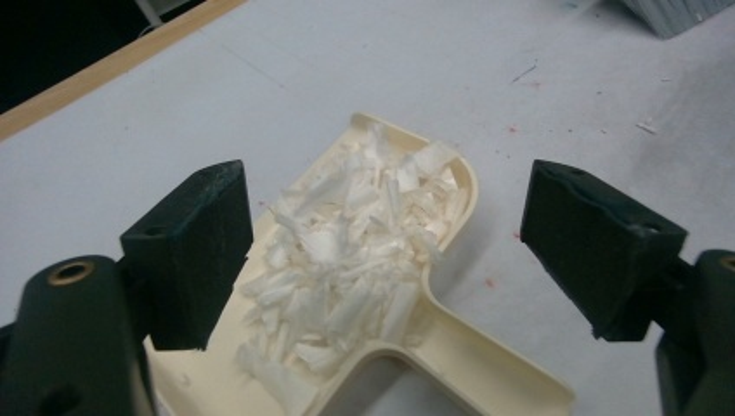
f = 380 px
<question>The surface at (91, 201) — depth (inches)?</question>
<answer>I'd say 10.0 inches.</answer>
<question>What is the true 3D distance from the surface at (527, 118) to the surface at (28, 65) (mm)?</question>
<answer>Around 1833 millimeters, point to point.</answer>
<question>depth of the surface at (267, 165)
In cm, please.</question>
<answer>I'd estimate 24.1 centimeters.</answer>
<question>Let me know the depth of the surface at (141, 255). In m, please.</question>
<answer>The surface at (141, 255) sits about 0.070 meters away.</answer>
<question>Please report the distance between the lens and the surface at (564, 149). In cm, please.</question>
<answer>It's roughly 20.6 centimeters from the lens.</answer>
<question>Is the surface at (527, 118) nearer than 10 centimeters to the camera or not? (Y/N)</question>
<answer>N</answer>
